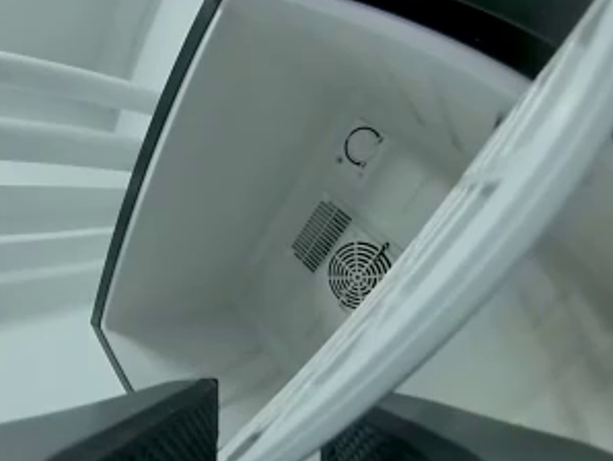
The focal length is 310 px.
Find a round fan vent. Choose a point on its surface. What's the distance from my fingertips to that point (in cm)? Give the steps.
Where the fingertips would meet: at (253, 382), depth ~ 10.7 cm
Round fan vent: at (358, 264), depth ~ 35.5 cm
Forward = object depth - fingertip depth = 35.5 - 10.7 = 24.8 cm
Right of the fingertips ~ 10.8 cm
Down from the fingertips ~ -2.1 cm
Straight-line distance = sqrt(forward**2 + right**2 + down**2) = sqrt(24.8**2 + 10.8**2 + (-2.1)**2) = 27.1 cm
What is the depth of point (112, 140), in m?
0.973
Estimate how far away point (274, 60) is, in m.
0.247
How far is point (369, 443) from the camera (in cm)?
6.9
